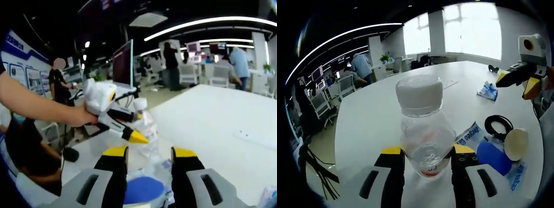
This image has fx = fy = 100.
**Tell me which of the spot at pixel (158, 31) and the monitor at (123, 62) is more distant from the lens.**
spot at pixel (158, 31)

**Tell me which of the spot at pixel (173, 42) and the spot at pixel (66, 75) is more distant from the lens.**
spot at pixel (173, 42)

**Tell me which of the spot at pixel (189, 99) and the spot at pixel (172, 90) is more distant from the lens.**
spot at pixel (172, 90)

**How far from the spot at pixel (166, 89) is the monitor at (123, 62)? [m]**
3.16

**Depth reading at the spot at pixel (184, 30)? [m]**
3.78

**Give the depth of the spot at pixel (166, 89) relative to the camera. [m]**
3.47

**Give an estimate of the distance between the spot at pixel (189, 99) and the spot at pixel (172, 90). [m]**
2.78

